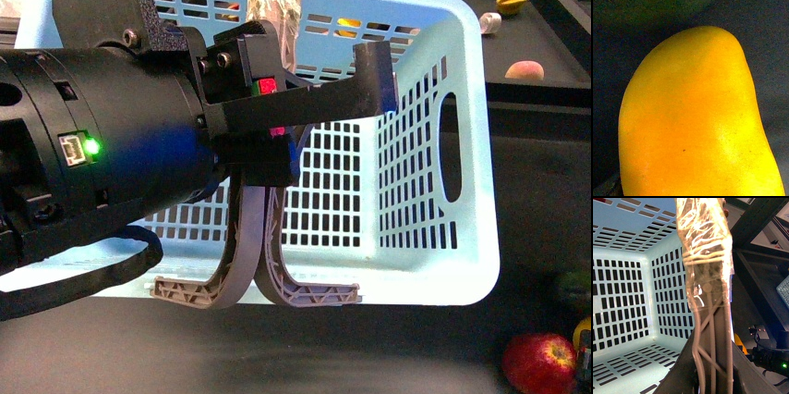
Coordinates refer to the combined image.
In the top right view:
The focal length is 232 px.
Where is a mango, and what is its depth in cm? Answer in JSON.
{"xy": [699, 153], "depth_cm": 7.1}
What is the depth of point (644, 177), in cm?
7.5
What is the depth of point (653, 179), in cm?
7.3
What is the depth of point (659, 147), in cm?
7.3
